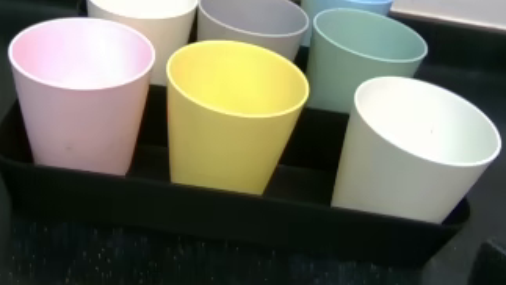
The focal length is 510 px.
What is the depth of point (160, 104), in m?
0.33
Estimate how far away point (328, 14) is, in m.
0.36
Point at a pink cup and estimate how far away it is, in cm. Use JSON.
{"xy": [83, 94], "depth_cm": 24.2}
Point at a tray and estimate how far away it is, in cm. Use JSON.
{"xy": [229, 215], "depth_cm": 27.2}
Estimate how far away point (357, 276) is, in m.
0.28
